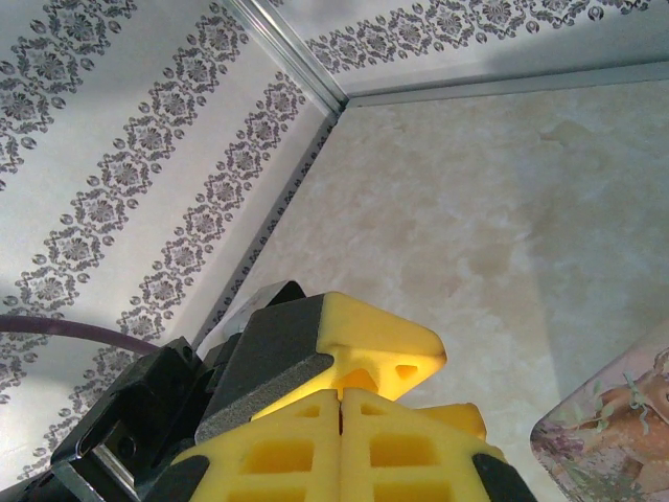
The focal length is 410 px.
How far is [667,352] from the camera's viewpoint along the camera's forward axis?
19.6 centimetres

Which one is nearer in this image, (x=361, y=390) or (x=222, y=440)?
(x=222, y=440)

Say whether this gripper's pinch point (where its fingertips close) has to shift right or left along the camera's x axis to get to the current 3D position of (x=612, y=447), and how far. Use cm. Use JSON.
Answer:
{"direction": "right", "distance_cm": 13.1}

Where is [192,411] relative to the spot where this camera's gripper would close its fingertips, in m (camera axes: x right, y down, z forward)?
(-0.046, 0.014, 0.037)

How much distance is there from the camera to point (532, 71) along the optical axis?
0.471 m

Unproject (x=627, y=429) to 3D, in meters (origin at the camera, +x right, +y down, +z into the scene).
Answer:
(0.138, 0.082, 0.192)

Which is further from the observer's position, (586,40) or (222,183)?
(222,183)

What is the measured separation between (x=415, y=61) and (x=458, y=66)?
0.206 feet

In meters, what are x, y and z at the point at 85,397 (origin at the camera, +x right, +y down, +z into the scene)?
(-0.358, 0.205, 0.584)

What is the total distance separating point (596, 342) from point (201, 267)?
21.30 inches

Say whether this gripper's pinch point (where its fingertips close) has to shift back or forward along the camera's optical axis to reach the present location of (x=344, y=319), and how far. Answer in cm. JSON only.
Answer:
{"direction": "forward", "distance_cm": 2.5}

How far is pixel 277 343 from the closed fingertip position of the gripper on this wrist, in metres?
0.032

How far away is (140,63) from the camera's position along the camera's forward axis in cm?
54.0

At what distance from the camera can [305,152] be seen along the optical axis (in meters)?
0.731

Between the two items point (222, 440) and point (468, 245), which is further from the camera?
point (468, 245)

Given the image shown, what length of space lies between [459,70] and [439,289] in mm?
306

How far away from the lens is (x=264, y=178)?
2.269 feet

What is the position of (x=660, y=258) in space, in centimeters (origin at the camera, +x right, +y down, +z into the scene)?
(23.4, 0.2, 29.2)

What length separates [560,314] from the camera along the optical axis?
0.317 metres

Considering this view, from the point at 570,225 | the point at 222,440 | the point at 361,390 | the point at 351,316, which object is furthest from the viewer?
the point at 570,225

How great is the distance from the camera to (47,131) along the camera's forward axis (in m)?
0.494

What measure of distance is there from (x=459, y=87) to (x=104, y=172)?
1.574 feet

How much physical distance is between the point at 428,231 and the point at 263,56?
0.411 metres

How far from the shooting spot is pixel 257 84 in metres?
0.648

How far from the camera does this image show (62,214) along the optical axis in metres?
0.522

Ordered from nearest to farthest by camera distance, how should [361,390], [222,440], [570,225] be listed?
1. [222,440]
2. [361,390]
3. [570,225]

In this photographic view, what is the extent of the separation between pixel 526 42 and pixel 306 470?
1.656ft
